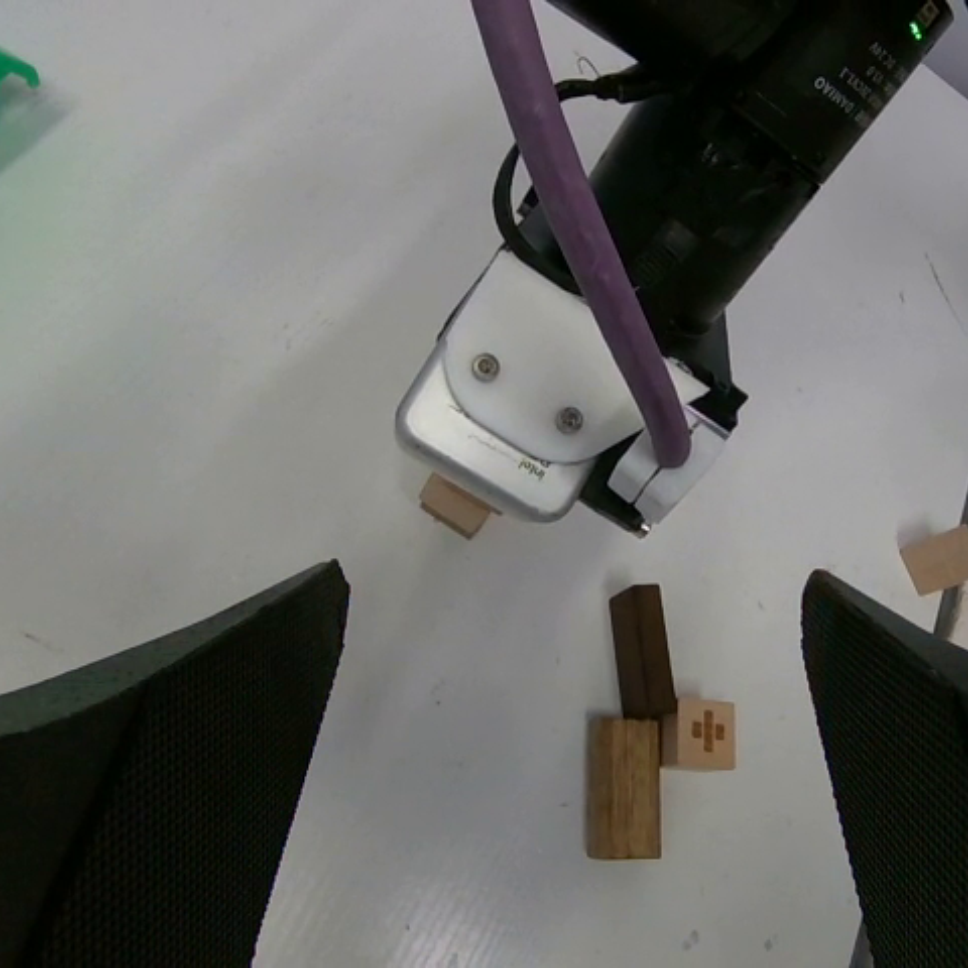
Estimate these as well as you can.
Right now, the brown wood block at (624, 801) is 232 millimetres from the gripper tips.
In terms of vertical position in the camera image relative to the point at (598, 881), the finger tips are further up.
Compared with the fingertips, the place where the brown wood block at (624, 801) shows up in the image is lower.
